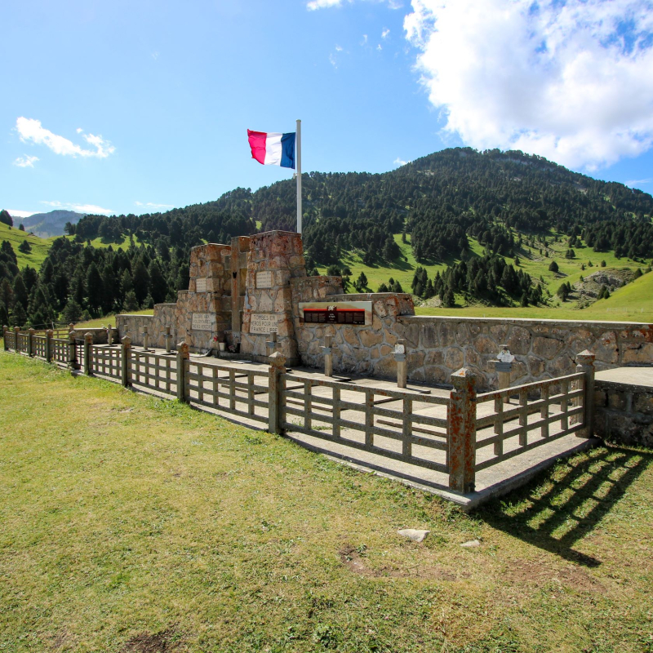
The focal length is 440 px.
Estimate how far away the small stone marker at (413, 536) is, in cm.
352.1
